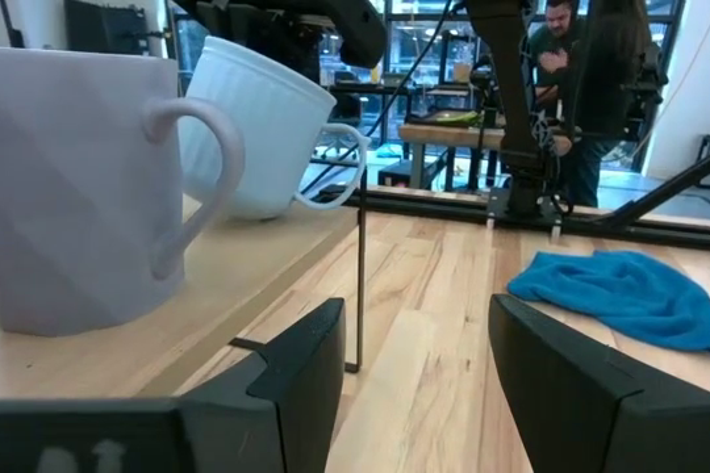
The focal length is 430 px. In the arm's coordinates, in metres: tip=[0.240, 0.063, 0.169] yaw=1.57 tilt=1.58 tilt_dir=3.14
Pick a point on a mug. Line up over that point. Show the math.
Mug: pixel (72, 237)
Going straight down, the gripper lands: below the picture
Error right in the picture ~ -0.115 m
Error up in the picture ~ 0.040 m
Picture right, in the arm's axes = (cos(yaw), sin(yaw)) = (cos(1.57), sin(1.57)) = (0.001, 1.000)
Picture up, in the arm's axes = (-sin(yaw), cos(yaw)) = (-1.000, 0.001)
Move = error right * picture right + error up * picture up = -0.115 * (0.001, 1.000) + 0.040 * (-1.000, 0.001) = (-0.040, -0.115) m
Target = tip + move = (0.240, 0.063) + (-0.040, -0.115) = (0.200, -0.052) m
Length of the move = sqrt((-0.040)**2 + (-0.115)**2) = 0.122 m
Lined up already (within 0.02 m)? 0.122 >= 0.02, so no
